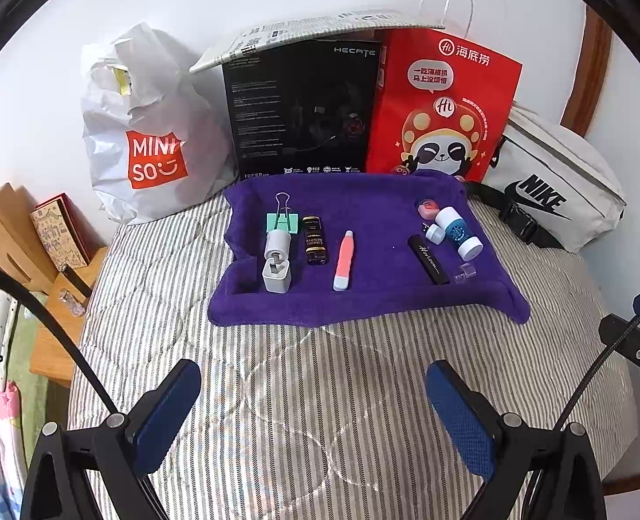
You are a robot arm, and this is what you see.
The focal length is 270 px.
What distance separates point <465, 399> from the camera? 7.4 cm
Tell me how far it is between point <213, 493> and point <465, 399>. 24.3 cm
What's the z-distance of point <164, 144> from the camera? 27.8 cm
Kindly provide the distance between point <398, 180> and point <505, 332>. 26.9 cm
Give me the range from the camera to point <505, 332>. 27.7 cm
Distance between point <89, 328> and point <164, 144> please 26.6 cm
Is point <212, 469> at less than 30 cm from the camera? yes
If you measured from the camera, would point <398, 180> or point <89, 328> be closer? point <89, 328>
